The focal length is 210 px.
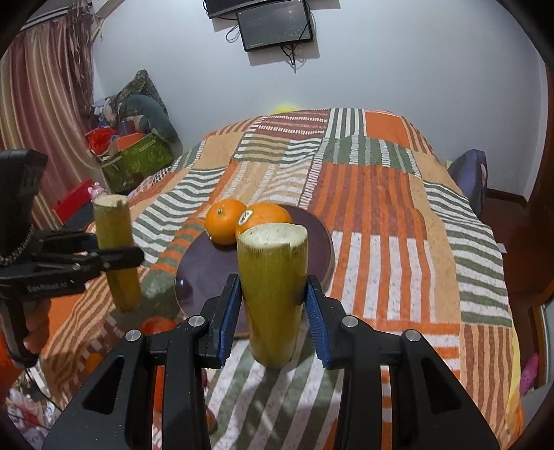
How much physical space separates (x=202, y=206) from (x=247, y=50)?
108.3 centimetres

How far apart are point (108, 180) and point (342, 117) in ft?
5.58

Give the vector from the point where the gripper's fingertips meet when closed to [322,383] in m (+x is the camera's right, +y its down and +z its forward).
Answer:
(0.040, 0.084, 0.004)

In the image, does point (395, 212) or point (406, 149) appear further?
point (406, 149)

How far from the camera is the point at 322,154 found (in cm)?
40.2

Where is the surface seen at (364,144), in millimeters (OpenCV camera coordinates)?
(200, -182, 402)

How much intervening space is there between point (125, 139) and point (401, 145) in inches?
62.08

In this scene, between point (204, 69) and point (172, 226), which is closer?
point (172, 226)

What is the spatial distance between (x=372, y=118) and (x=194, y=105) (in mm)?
1272

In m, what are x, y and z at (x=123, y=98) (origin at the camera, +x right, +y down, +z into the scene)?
(-1.124, -0.999, 1.115)

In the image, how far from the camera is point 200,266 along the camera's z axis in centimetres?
26.6

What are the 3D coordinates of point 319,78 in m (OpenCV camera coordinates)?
(0.281, -0.863, 0.974)

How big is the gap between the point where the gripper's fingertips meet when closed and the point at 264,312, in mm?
25

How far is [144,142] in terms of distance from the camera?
4.237 feet

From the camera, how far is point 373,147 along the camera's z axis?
1.289 ft

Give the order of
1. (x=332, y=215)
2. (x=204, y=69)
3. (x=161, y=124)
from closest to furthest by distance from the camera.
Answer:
(x=332, y=215) → (x=204, y=69) → (x=161, y=124)

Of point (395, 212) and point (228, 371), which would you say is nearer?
point (228, 371)

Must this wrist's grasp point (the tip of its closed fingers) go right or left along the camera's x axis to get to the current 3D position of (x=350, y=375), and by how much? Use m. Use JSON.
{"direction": "right", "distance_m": 0.023}

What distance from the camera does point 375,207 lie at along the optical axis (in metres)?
0.27

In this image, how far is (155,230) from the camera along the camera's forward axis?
0.37 m

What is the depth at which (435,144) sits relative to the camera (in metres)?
0.98

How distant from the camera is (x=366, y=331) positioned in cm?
6.7

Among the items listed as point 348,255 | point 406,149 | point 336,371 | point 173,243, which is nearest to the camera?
point 336,371

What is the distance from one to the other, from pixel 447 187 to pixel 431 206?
0.332 feet

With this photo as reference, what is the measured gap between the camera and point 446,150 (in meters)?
0.97

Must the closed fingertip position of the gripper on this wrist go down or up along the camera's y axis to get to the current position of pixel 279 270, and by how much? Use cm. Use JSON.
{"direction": "up", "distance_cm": 1.8}

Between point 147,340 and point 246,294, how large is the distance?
0.183ft
